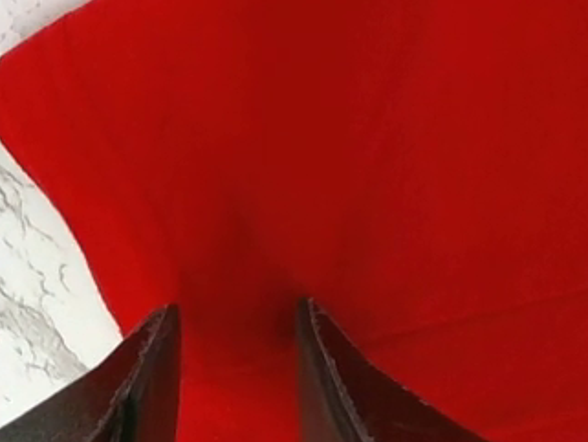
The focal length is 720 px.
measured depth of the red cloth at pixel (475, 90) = 13.0 cm
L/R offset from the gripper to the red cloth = 4.4 cm to the right
